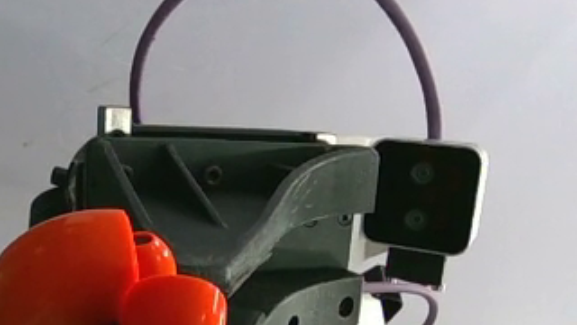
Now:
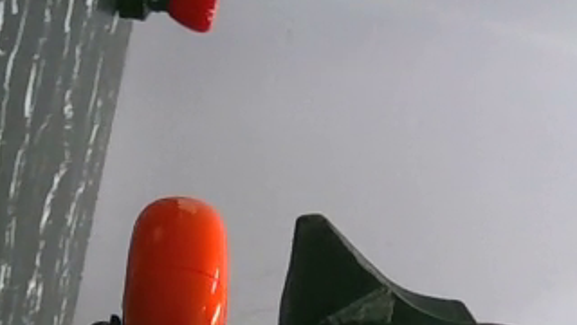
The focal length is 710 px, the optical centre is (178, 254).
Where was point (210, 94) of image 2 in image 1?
out of view
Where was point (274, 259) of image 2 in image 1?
[110, 23]
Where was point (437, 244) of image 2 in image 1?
out of view
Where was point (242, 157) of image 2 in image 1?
out of view
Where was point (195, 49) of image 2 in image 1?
out of view
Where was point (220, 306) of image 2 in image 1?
moved
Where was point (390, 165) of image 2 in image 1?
out of view
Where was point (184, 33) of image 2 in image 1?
out of view
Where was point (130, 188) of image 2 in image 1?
out of view
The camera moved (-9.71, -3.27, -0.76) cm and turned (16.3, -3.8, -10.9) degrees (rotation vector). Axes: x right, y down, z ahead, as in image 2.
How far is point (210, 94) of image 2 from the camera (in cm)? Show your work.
In image 1: out of view, so can't triangulate
Depth: about 71.6 cm
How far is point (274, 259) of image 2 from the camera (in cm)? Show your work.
In image 1: (110, 23)
Lens distortion: small
Corrected for the turn = (110, 23) rotated by (-16.3, 3.8, 10.9) degrees = (183, 228)
Shift in x = 183 - 274 = -91 px
Pixels from centre = 183 - 178 = 5 px
Depth = (focal length * move right - pixels from centre * move ahead) / shift = (710 * (-9.71) - 5 * (-0.76)) / (-91) = (-6894.1 - (-3.8)) / (-91) = -6890.3 / (-91) = 75.7 cm
